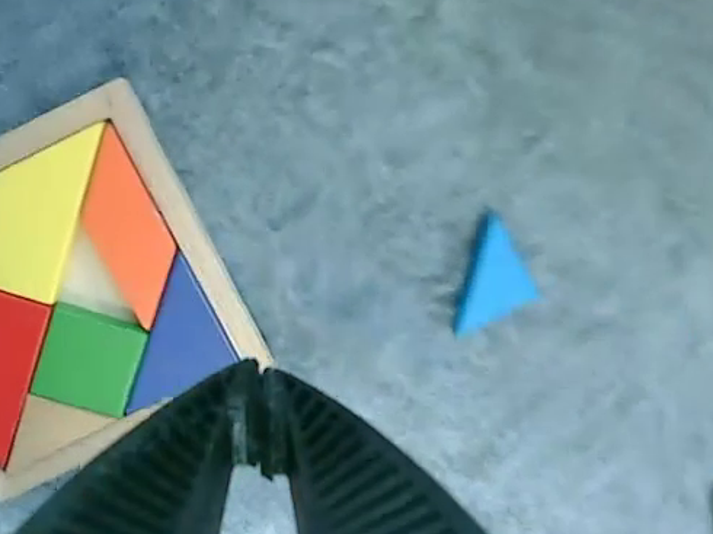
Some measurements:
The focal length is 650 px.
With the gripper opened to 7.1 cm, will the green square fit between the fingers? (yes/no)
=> yes
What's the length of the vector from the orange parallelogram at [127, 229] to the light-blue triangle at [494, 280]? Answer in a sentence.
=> Measured point to point, the orange parallelogram and the light-blue triangle at [494, 280] are 13.5 cm apart.
